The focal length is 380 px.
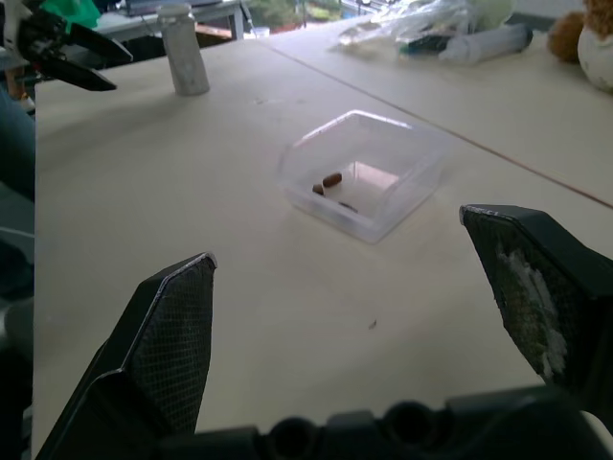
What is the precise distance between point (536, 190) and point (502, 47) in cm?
34.2

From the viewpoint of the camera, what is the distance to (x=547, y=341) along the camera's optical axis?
6.8 cm

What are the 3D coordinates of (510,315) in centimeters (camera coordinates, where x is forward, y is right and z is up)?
(8.0, 4.4, -1.8)

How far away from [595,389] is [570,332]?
0.01 m

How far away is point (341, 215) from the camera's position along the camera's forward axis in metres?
0.27

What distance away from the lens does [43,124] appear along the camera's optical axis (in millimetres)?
442

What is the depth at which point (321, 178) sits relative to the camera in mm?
328

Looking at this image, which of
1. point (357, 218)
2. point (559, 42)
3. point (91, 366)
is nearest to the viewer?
point (91, 366)

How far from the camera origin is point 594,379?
61 millimetres

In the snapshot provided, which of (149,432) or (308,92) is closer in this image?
(149,432)

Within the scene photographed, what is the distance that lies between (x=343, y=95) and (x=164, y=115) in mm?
231

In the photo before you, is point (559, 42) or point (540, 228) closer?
point (540, 228)

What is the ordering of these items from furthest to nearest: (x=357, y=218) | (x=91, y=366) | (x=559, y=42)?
1. (x=559, y=42)
2. (x=357, y=218)
3. (x=91, y=366)

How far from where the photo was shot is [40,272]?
0.879 feet

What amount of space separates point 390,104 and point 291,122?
13.2cm

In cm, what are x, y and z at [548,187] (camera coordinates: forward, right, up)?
(30.8, 20.1, 3.5)

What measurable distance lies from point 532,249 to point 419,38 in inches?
23.25

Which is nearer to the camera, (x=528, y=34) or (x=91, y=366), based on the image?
(x=91, y=366)

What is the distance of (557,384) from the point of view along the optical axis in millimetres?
66

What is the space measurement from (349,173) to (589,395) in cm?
28.2

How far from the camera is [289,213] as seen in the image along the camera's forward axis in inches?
11.53

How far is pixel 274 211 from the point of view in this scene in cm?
29.5

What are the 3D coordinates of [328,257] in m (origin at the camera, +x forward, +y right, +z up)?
(0.255, 0.017, -0.018)
